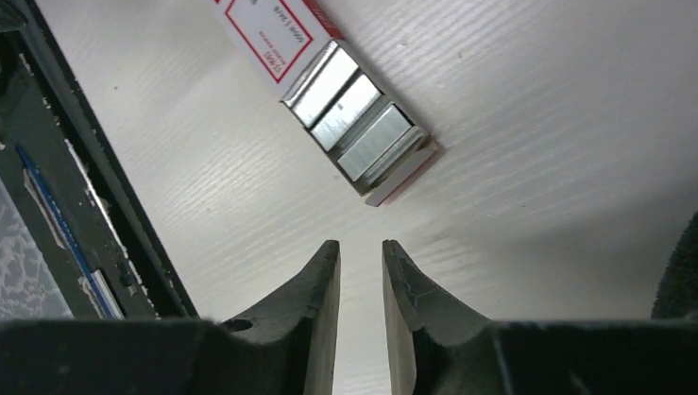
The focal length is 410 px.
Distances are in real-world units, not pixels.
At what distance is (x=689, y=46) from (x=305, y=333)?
137 millimetres

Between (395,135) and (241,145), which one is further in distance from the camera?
(241,145)

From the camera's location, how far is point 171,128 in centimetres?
24.3

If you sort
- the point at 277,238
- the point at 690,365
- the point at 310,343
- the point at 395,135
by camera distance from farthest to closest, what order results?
the point at 277,238 > the point at 395,135 > the point at 310,343 > the point at 690,365

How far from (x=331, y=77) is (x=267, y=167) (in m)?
0.07

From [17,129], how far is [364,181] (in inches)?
11.99

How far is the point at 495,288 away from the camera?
0.547 ft

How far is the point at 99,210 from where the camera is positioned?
0.989 ft

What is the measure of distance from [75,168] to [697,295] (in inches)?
13.94

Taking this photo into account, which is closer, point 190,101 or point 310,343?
point 310,343

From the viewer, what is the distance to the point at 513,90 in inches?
5.70

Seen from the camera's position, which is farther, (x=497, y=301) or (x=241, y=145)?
(x=241, y=145)

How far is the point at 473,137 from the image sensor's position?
0.512ft

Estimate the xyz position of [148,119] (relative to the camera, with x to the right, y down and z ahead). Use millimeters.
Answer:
(-121, -47, 252)

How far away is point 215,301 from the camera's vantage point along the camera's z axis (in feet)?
0.87

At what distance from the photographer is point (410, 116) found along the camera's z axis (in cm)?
16.4

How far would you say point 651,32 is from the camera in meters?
0.12

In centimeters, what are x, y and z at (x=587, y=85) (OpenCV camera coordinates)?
(8.0, -3.7, 13.3)

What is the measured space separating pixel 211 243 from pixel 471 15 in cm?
19.1

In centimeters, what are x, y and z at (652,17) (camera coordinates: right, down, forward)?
(9.2, -5.5, 12.0)

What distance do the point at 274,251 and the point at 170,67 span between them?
0.12 m

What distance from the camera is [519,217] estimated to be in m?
0.15

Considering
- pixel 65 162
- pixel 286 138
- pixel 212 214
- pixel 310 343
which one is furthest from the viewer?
pixel 65 162
